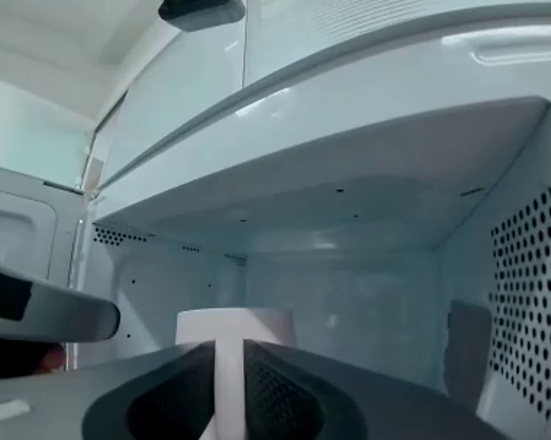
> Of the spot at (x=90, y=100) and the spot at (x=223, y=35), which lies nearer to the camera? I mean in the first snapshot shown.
The spot at (x=223, y=35)
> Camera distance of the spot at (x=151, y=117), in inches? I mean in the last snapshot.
37.8in
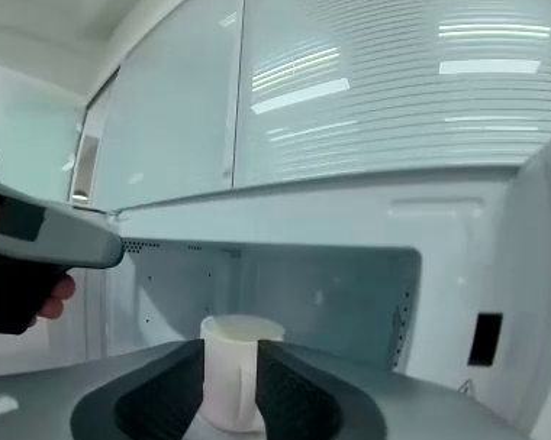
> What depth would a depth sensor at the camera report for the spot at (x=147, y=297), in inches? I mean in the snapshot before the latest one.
8.6in
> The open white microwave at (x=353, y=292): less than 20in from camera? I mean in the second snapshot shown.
Yes
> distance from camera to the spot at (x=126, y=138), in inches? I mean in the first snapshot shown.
43.9in
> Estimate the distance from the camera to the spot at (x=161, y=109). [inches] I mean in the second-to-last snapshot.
36.1in
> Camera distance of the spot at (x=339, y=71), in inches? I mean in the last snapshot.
18.7in
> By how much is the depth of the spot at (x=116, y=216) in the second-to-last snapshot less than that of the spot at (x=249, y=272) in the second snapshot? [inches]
10.7in
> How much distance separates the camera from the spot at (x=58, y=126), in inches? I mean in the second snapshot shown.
62.1in
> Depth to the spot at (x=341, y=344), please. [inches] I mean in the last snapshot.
13.3in
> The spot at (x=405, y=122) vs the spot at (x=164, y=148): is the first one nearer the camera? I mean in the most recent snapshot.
Yes
